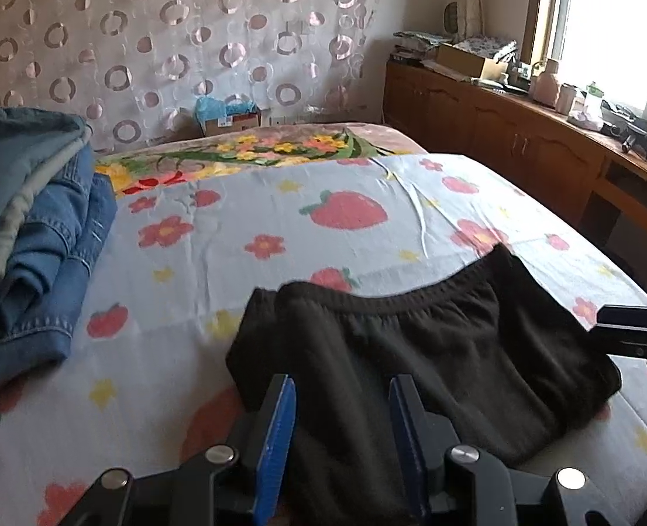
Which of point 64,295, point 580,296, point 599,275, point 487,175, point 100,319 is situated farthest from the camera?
point 487,175

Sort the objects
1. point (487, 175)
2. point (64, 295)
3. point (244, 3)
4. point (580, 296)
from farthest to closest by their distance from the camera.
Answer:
point (244, 3) → point (487, 175) → point (580, 296) → point (64, 295)

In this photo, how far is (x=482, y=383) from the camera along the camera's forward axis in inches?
7.04

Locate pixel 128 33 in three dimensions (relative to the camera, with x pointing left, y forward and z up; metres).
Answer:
(0.999, 1.361, 1.191)

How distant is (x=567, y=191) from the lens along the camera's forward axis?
115.5cm

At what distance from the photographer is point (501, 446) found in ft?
0.469

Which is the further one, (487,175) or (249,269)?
(487,175)

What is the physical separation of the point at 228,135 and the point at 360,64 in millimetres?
1100

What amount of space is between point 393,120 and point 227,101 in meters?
1.014

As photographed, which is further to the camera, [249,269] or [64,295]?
[249,269]

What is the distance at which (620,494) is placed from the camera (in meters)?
0.119

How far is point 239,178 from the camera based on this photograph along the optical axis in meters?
0.403

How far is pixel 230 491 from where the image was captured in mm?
63

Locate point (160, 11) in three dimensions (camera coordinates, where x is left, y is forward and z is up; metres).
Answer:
(0.842, 1.367, 1.299)

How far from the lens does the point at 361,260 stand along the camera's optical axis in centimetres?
28.5

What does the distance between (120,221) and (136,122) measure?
173.2 centimetres

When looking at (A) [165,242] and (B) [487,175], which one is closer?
(A) [165,242]

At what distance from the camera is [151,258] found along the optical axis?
28.2 centimetres

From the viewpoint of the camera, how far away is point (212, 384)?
0.189m

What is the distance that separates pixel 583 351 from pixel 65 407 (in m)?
0.329

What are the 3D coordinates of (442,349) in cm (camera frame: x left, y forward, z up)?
(-6.7, 19.1, -4.8)

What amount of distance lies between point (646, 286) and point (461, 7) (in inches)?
70.94

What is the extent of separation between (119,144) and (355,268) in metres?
1.957
